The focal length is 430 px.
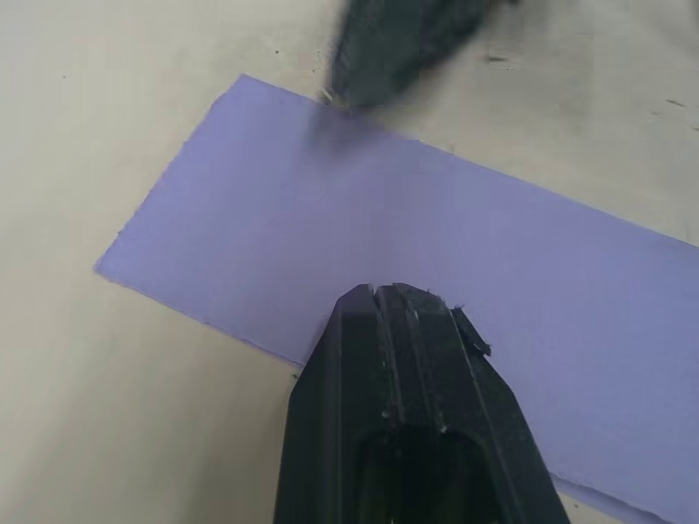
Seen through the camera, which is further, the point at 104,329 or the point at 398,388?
the point at 104,329

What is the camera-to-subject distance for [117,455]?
0.09 meters

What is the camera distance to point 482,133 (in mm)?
128

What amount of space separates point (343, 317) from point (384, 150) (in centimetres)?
6.4

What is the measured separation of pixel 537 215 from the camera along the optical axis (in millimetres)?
115

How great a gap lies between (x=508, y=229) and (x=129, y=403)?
98 mm

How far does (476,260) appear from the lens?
10.7 cm

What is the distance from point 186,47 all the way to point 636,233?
147mm

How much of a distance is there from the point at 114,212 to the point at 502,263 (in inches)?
3.88

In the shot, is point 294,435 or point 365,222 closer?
point 294,435

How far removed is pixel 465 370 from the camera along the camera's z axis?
0.06m

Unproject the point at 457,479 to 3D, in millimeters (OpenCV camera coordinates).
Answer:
(14, 28, 55)

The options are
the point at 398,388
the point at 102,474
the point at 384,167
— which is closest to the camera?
the point at 398,388

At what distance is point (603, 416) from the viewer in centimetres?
8.9

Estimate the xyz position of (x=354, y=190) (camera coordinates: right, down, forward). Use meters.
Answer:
(0.001, -0.019, 0.114)

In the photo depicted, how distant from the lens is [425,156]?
12.1 centimetres

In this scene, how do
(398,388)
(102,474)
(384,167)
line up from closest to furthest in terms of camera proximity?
(398,388) → (102,474) → (384,167)

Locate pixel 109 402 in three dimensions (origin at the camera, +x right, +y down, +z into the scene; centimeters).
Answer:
(-5.0, 3.0, 8.9)

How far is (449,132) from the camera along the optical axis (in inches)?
4.98

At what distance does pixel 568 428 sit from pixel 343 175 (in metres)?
0.08

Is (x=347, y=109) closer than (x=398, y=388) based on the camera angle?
No

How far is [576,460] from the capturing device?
0.276ft

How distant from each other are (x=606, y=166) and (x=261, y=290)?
106mm
